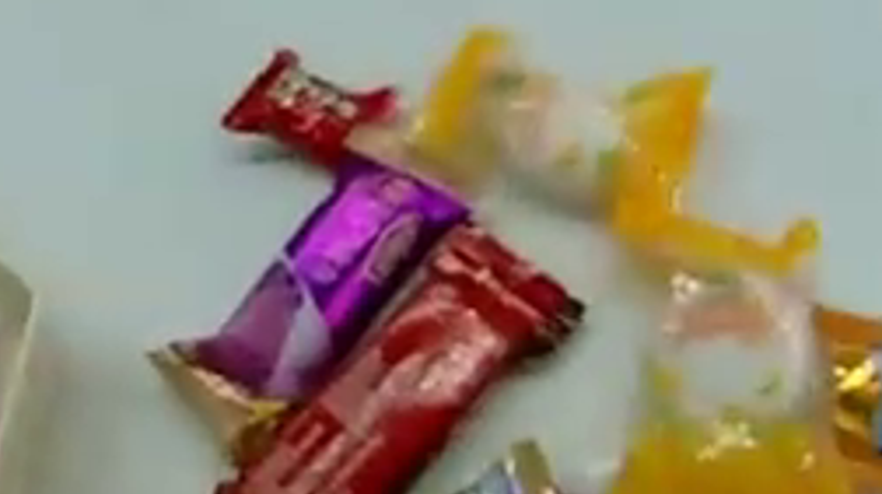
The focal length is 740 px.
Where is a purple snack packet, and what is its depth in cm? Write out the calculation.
Pixel: (386, 215)
Opposite edges: (231, 381), (420, 179)
Size in the image = √((420 − 231)² + (381 − 179)²) = 277 px
Physical size ≈ 6.4 cm
Distance from the camera = focal length × physical size / size in the image = 740 × 6.4 / 277 = 17.1 cm
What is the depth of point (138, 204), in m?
0.210
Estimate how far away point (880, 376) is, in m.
0.128
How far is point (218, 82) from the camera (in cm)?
22.2
